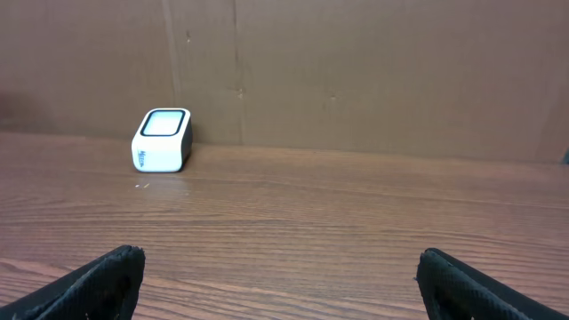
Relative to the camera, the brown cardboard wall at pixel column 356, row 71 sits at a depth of 55.2 centimetres.
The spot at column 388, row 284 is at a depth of 31.2 centimetres.
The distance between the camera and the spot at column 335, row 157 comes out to 60.0 centimetres.
